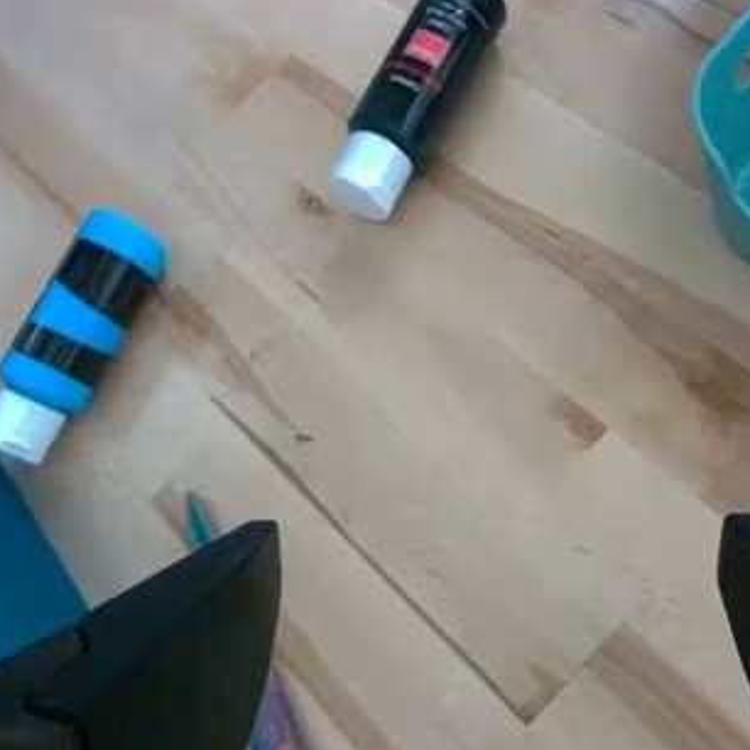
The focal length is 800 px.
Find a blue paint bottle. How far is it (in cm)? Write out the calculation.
Pixel: (62, 354)
Endpoints: (5, 451), (136, 224)
Size in pixels = √((136 − 5)² + (451 − 224)²) = 262 px
Real size ≈ 9.9 cm
Distance = focal length × real size / size in pixels = 800 × 9.9 / 262 = 30.2 cm
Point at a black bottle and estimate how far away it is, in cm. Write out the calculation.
Pixel: (454, 25)
Endpoints: (378, 74), (448, 115)
Size in pixels = √((448 − 378)² + (115 − 74)²) = 81 px
Real size ≈ 3.0 cm
Distance = focal length × real size / size in pixels = 800 × 3.0 / 81 = 29.6 cm
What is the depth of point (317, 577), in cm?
27.3
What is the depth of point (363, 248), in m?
0.311
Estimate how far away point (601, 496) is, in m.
0.257
